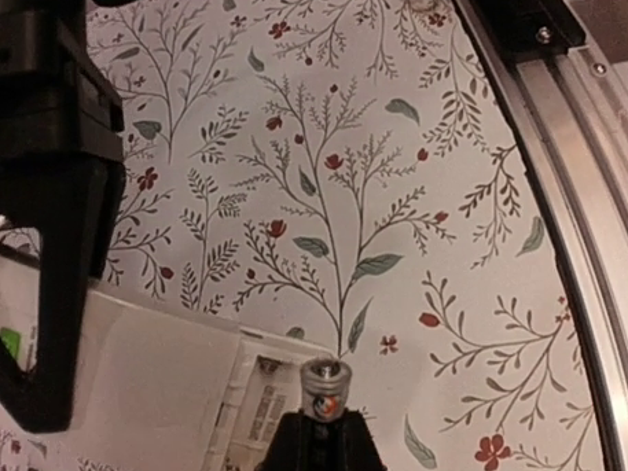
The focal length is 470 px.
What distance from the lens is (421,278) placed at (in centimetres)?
25.7

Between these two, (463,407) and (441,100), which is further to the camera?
(441,100)

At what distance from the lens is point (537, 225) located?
24.9 cm

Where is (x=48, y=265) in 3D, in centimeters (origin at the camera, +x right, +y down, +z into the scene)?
(-6.4, 0.8, 10.1)

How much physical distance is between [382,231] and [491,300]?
0.075 metres

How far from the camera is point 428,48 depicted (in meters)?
0.316

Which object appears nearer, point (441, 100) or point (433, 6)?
point (441, 100)

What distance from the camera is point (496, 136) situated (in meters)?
0.276

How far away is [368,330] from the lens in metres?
0.253

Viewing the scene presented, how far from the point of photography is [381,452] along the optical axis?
227mm

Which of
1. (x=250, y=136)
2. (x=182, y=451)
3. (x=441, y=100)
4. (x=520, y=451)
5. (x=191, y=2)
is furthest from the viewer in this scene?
(x=191, y=2)

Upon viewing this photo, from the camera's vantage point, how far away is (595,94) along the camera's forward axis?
0.871ft

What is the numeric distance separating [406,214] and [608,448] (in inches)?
7.05

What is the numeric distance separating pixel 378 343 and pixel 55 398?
0.174 m

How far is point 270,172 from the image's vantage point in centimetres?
30.9

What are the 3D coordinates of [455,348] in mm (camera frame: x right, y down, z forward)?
(75, 61, 238)

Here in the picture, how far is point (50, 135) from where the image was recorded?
0.273 ft

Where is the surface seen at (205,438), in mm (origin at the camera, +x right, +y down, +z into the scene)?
(-33, 62, 131)

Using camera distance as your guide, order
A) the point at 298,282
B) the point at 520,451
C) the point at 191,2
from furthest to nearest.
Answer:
the point at 191,2, the point at 298,282, the point at 520,451

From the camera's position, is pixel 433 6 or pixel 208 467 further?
pixel 433 6

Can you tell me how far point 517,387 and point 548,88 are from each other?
0.195 metres

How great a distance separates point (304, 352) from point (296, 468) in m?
0.066

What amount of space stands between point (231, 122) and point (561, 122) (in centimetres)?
23.1
